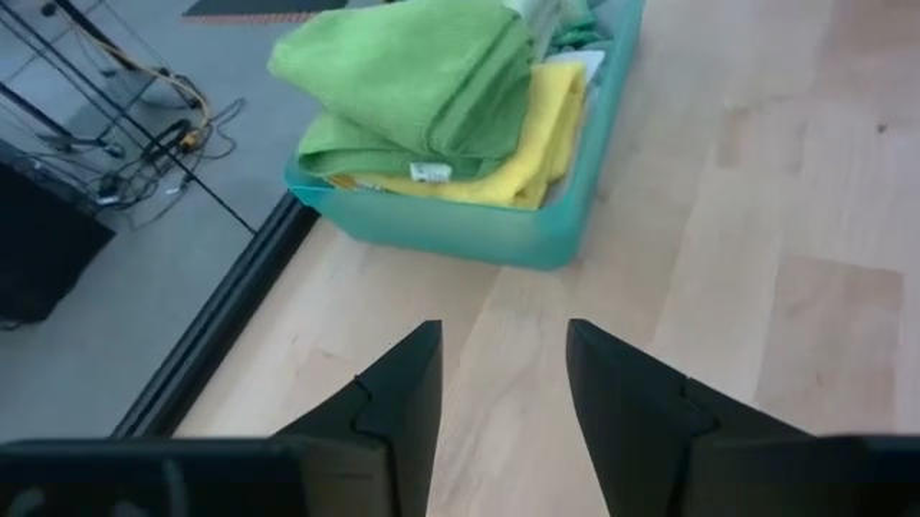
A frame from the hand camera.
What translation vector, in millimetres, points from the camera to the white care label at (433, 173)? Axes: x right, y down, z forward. -16, -46, 240
